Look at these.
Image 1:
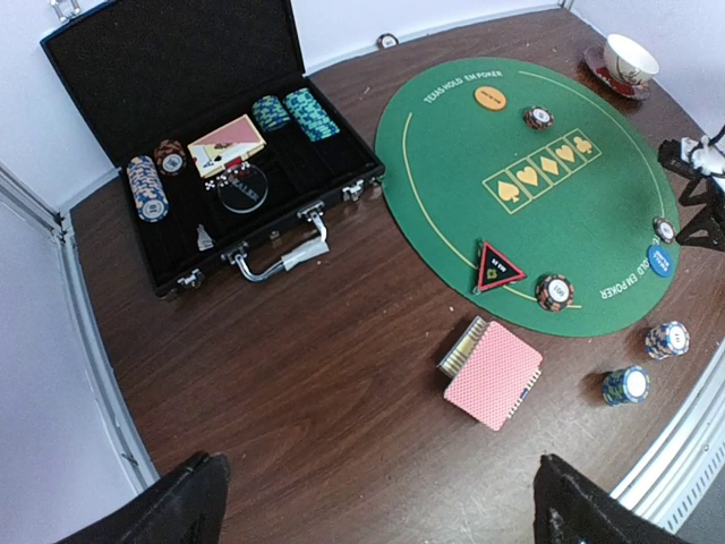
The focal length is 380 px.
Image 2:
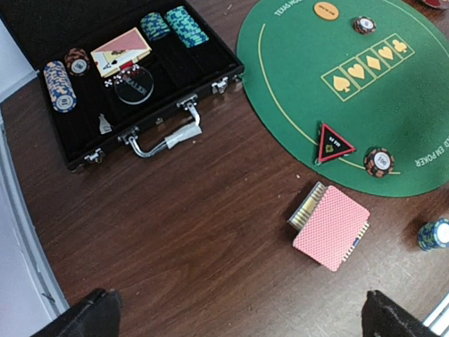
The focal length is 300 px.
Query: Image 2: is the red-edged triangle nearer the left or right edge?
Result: right
